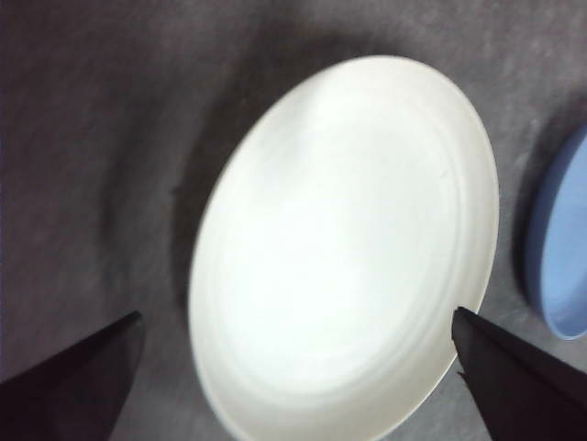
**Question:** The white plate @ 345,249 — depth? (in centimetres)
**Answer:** 23.3 cm

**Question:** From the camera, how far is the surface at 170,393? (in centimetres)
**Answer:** 19.1 cm

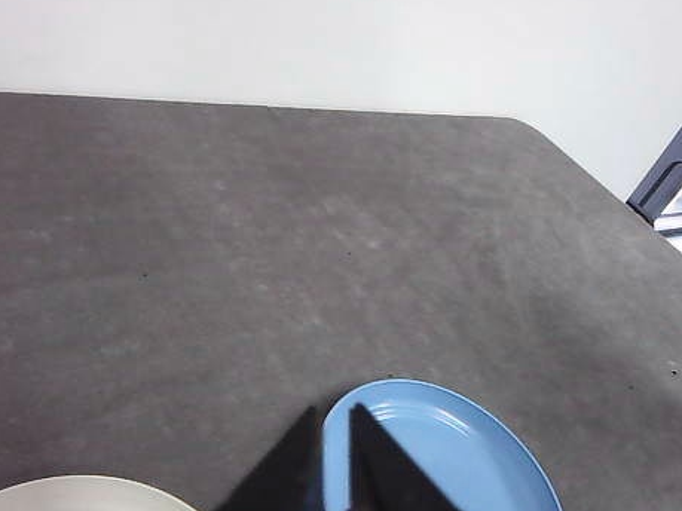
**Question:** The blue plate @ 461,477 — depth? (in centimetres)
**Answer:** 53.3 cm

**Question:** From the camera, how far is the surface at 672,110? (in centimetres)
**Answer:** 148.6 cm

